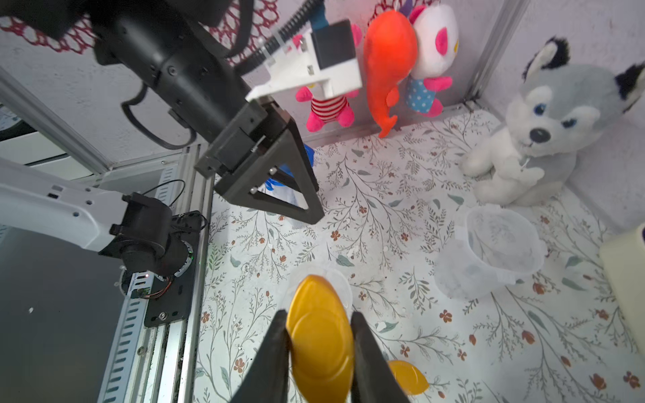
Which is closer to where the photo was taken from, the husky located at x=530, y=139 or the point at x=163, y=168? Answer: The husky located at x=530, y=139 is closer.
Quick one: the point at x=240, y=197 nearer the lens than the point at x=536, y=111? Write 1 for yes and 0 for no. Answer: 1
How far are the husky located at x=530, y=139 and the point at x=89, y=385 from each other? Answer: Best guess: 719 millimetres.
